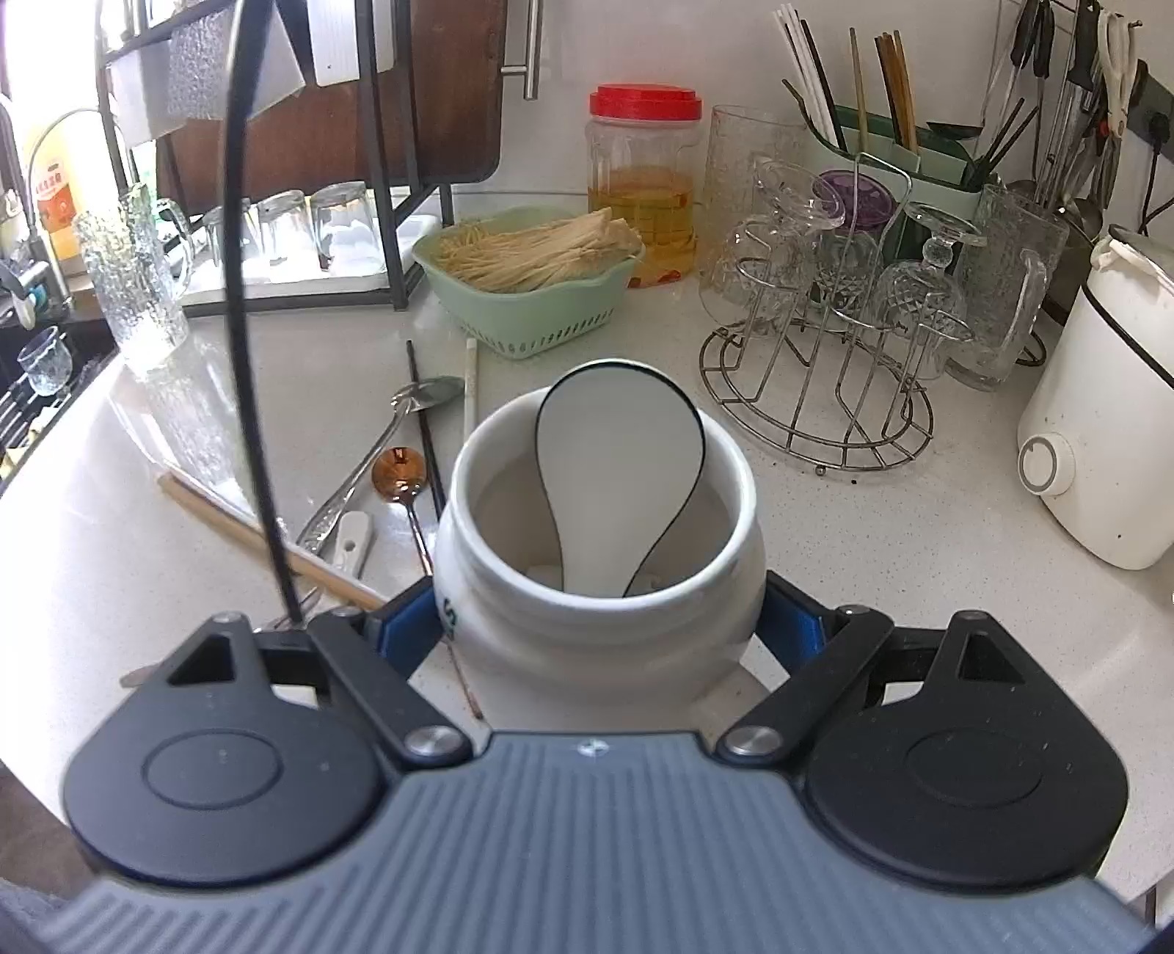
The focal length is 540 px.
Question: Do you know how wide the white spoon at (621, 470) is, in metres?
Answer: 0.036 metres

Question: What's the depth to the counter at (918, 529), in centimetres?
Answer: 26.1 centimetres

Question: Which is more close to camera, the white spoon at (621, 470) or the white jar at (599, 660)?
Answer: the white jar

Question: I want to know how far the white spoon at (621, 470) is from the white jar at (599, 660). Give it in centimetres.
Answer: 4.3 centimetres

